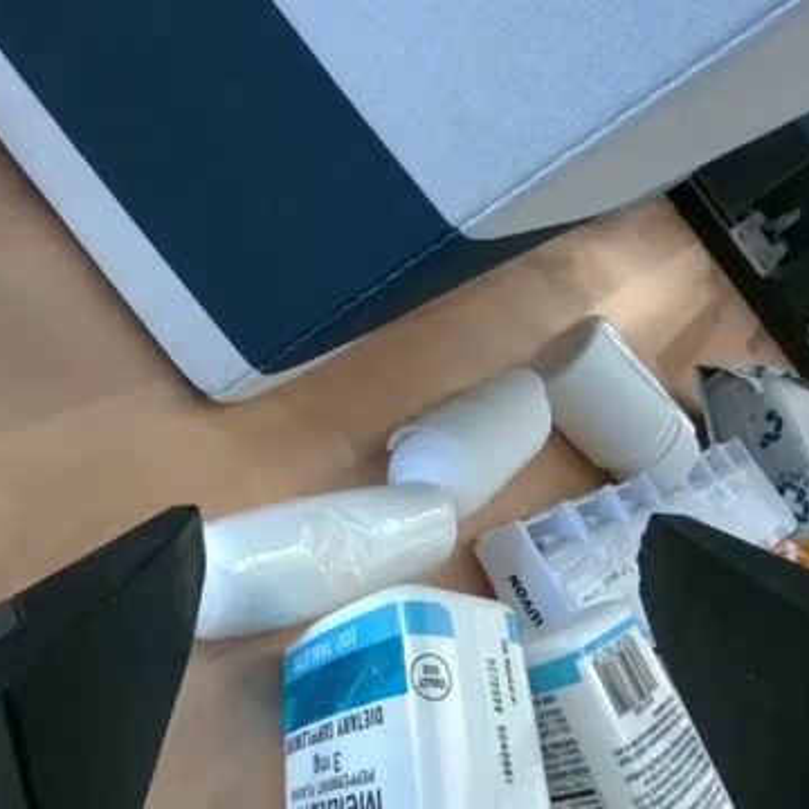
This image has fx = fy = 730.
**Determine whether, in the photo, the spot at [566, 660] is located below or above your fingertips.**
Below.

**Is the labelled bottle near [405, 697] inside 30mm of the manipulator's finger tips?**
No.

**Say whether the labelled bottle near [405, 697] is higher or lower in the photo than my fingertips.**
Lower.

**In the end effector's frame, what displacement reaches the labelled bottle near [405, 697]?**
Left by 1mm; down by 41mm; forward by 13mm.

